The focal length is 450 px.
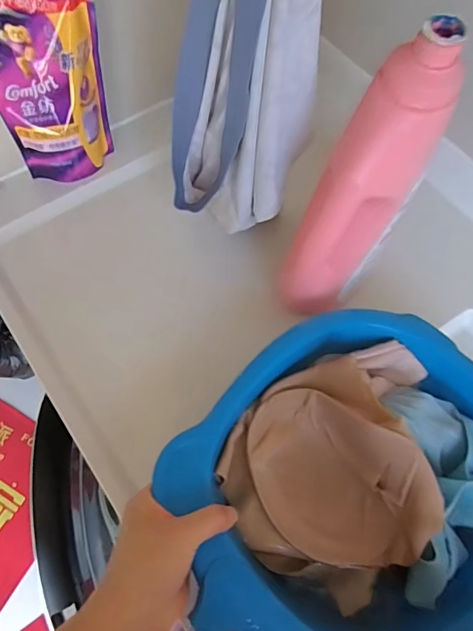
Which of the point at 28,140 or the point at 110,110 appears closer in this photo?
the point at 28,140

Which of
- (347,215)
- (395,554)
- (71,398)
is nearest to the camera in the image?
(395,554)

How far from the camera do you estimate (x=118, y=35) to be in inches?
23.22

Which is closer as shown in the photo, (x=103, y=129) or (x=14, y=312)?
(x=14, y=312)

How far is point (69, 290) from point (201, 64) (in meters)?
0.292

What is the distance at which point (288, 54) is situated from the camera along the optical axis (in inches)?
15.08

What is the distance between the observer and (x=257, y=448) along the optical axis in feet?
1.230

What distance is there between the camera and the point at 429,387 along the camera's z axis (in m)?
0.432

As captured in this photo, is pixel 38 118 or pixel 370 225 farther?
pixel 38 118

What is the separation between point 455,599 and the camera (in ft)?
1.068

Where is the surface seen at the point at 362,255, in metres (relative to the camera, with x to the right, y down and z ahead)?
(0.123, -0.056, 0.462)

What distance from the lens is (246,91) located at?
408 millimetres

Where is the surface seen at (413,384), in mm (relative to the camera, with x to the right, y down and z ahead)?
(167, 68, 432)

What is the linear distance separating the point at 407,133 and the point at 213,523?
1.073 feet

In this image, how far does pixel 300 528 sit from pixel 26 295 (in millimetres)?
407

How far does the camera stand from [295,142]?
0.460 meters

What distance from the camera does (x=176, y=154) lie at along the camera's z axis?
0.473m

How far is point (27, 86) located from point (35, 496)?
1.760 ft

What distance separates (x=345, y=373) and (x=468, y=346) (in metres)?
0.270

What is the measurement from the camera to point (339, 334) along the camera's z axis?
43.7 cm

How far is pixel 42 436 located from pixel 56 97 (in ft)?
1.527

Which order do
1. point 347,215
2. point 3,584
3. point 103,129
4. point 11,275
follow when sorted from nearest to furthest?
point 347,215
point 11,275
point 103,129
point 3,584

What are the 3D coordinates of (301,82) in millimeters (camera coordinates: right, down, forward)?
(54, -196, 415)
